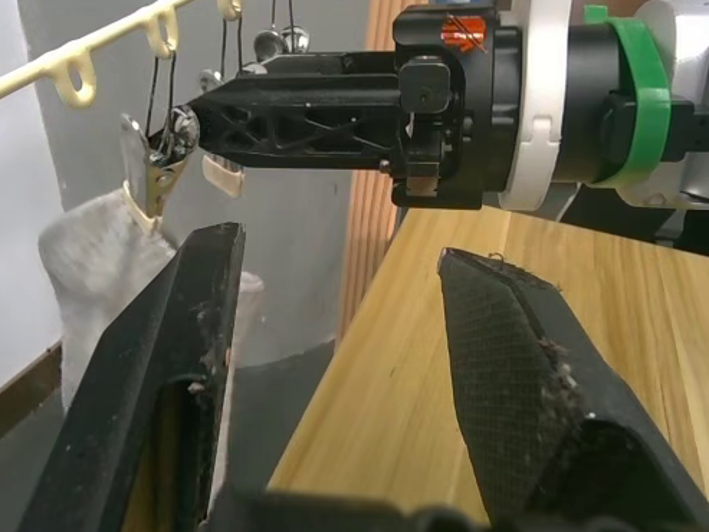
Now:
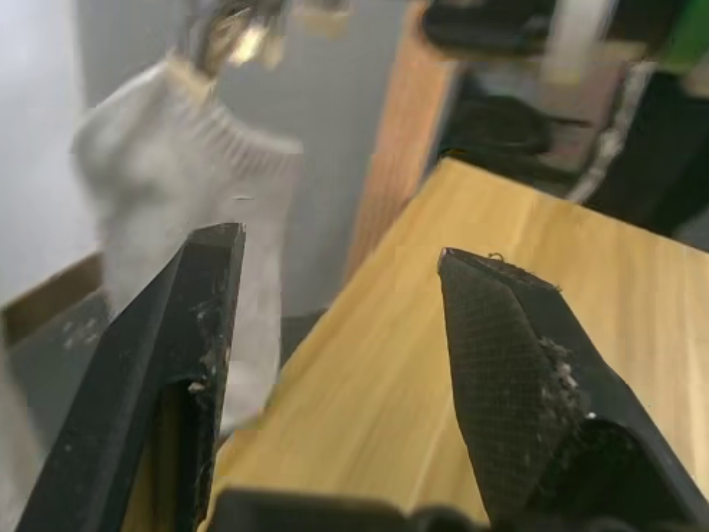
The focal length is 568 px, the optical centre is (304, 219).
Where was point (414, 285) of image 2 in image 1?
[408, 326]
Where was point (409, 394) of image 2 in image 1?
[419, 442]
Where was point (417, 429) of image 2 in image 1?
[432, 477]
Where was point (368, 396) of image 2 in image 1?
[380, 449]
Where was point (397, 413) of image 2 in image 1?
[410, 463]
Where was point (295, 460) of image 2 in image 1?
out of view
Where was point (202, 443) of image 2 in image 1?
on the gripper
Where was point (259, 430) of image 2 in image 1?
hidden
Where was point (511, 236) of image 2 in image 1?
hidden
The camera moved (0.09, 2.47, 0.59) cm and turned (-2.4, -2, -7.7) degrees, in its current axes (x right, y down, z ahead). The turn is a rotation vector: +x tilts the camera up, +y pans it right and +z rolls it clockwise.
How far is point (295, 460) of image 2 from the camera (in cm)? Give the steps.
Same point in image 1: out of view, so can't triangulate
Depth by eye ≈ 30.1 cm
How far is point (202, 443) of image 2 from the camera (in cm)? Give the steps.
Same point in image 1: it moves with the camera, so can't triangulate
Depth by eye ≈ 6.5 cm
